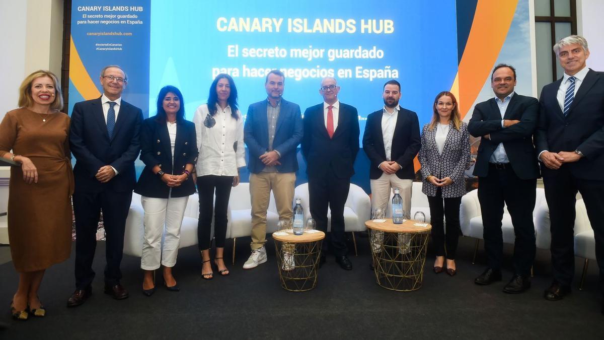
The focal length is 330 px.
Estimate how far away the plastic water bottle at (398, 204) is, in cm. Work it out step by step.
Edges: (396, 188), (398, 224)
Physical size ~ 27.4 cm
Size in pixels = sqrt((398 - 396)**2 + (224 - 188)**2) = 36 px
Distance = focal length * physical size / size in pixels = 330 * 27.4 / 36 = 251.2 cm
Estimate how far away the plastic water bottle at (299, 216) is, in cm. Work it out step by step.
Edges: (298, 198), (298, 235)
Physical size ~ 27.5 cm
Size in pixels = 235 - 198 = 37 px
Distance = focal length * physical size / size in pixels = 330 * 27.5 / 37 = 245.3 cm
